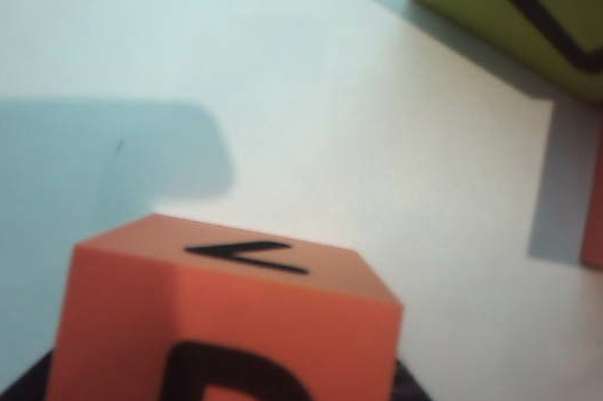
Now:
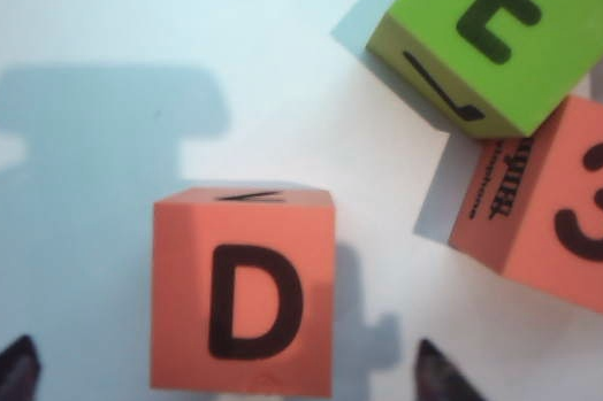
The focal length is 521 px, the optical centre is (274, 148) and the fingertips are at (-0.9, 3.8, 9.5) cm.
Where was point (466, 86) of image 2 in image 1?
out of view
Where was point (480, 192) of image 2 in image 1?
out of view
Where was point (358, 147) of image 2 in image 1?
[424, 144]
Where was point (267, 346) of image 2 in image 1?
out of view
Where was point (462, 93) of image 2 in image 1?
out of view
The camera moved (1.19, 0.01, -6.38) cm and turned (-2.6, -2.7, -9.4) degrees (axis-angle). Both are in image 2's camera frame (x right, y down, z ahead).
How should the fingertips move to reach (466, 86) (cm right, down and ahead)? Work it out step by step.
Same point in image 1: out of view, so can't triangulate
Depth ≈ 14.2 cm
Right of the camera = (x − centre x) × depth / focal length = (466 − 274) × 14.2 / 521 = 5.2 cm
Down from the camera = (y − centre y) × depth / focal length = (86 − 148) × 14.2 / 521 = -1.7 cm
Offset = (right, down, depth) − fingertips = (5.2, -1.7, 14.2) − (-0.9, 3.8, 9.5) = (6.1, -5.5, 4.7) cm
Between the fingers? no
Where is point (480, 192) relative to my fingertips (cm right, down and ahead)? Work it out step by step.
Same point in image 1: out of view, so can't triangulate
Depth ≈ 17.3 cm
Right of the camera = (x − centre x) × depth / focal length = (480 − 274) × 17.3 / 521 = 6.8 cm
Down from the camera = (y − centre y) × depth / focal length = (192 − 148) × 17.3 / 521 = 1.5 cm
Offset = (right, down, depth) − fingertips = (6.8, 1.5, 17.3) − (-0.9, 3.8, 9.5) = (7.7, -2.3, 7.8) cm
Between the fingers? no
